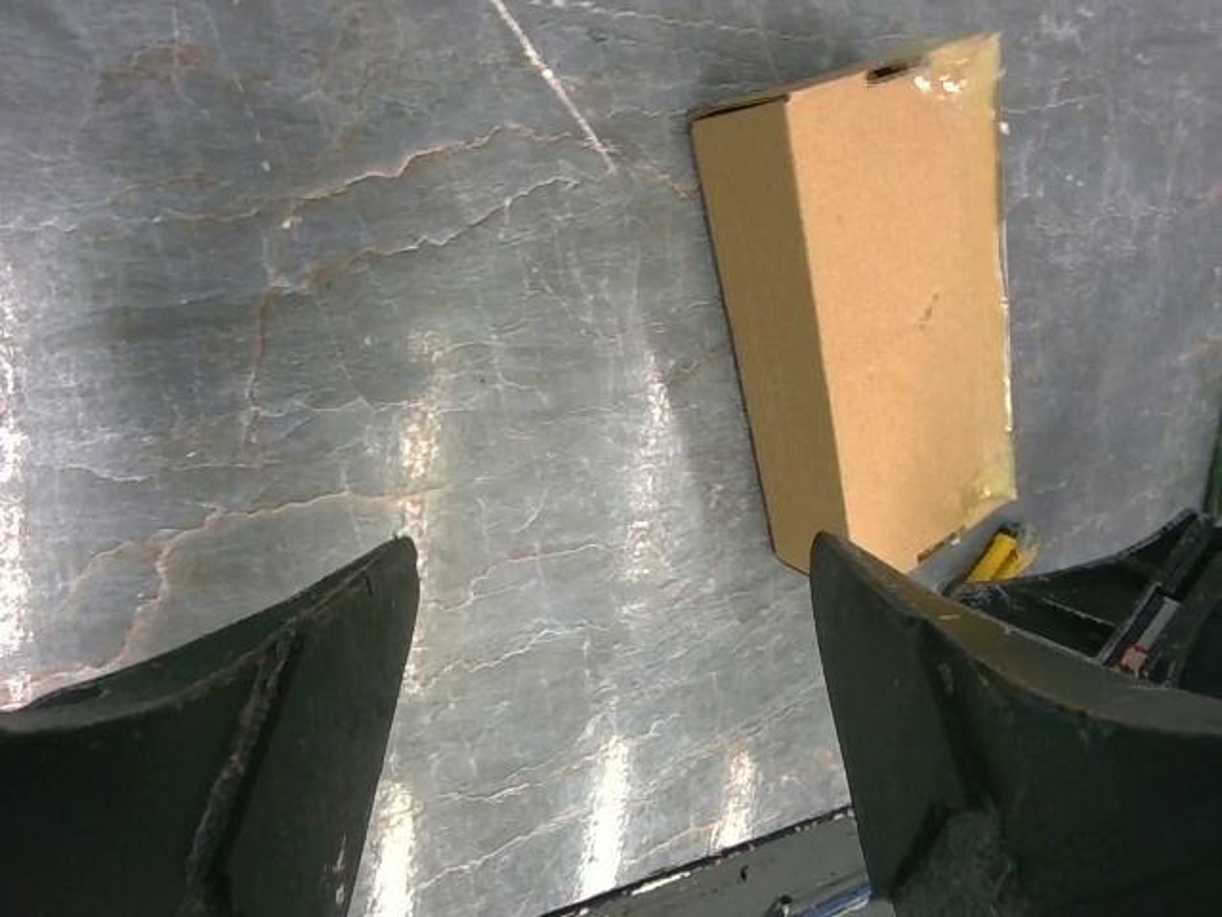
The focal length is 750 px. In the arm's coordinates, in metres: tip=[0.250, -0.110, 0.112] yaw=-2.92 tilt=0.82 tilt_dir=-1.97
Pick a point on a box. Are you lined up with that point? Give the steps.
Box: at (850, 182)
Where the gripper would land if it went straight down: (438, 459)
Offset right in the picture ≈ 0.115 m
Offset up in the picture ≈ 0.083 m
Picture right, in the arm's axes = (cos(yaw), sin(yaw)) = (cos(-2.92), sin(-2.92)) = (-0.976, -0.220)
Picture up, in the arm's axes = (-sin(yaw), cos(yaw)) = (0.220, -0.976)
Move = offset right × picture right + offset up × picture up = 0.115 × (-0.976, -0.220) + 0.083 × (0.220, -0.976) = (-0.094, -0.106) m
Target = tip + move = (0.250, -0.110) + (-0.094, -0.106) = (0.156, -0.216) m
Length of the move = √((-0.094)² + (-0.106)²) = 0.142 m
Lined up (within 0.02 m)? 0.142 ≥ 0.02, so no
